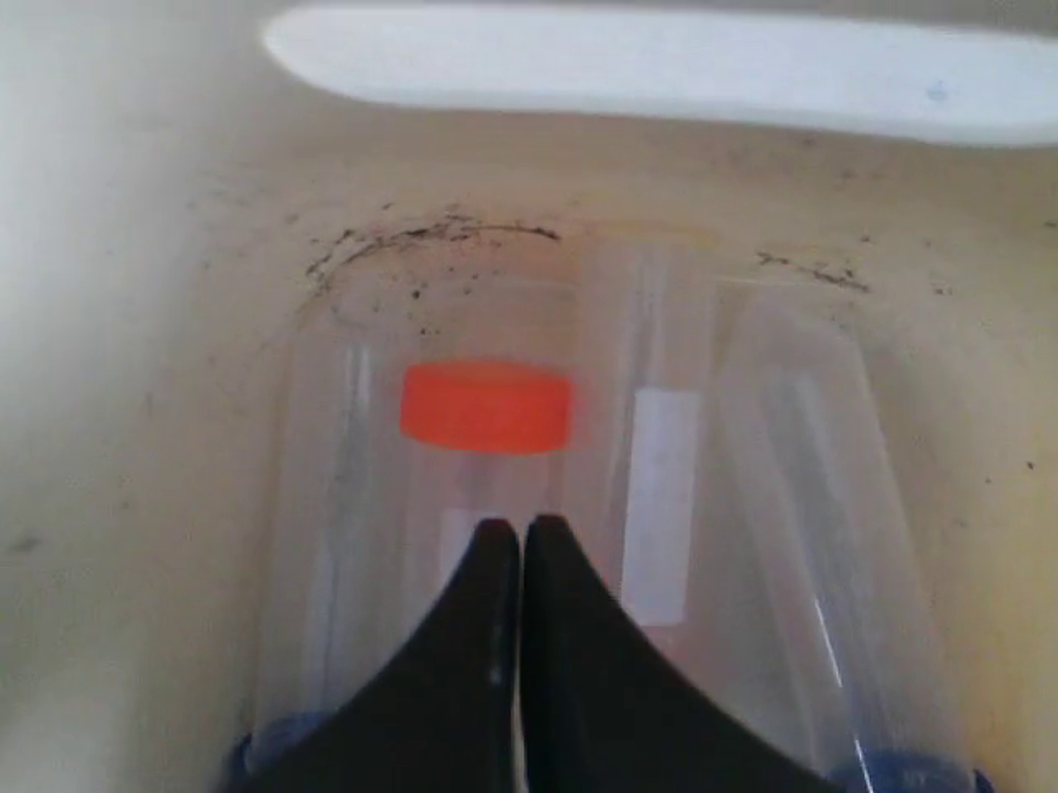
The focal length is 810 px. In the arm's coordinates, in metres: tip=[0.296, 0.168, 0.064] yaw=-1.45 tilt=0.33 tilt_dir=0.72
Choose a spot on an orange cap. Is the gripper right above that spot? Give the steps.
Orange cap: at (490, 407)
Where the gripper would land: (571, 486)
Offset right in the picture ≈ -0.013 m
Offset up in the picture ≈ 0.021 m
Picture right, in the arm's axes = (cos(yaw), sin(yaw)) = (cos(-1.45), sin(-1.45)) = (0.121, -0.993)
Picture up, in the arm's axes = (-sin(yaw), cos(yaw)) = (0.993, 0.121)
Move = offset right × picture right + offset up × picture up = -0.013 × (0.121, -0.993) + 0.021 × (0.993, 0.121) = (0.019, 0.015) m
Goal = tip + move = (0.296, 0.168) + (0.019, 0.015) = (0.315, 0.183) m
Distance to move = √(0.019² + 0.015²) = 0.024 m
Lined up (within 0.02 m)? 0.024 ≥ 0.02, so no
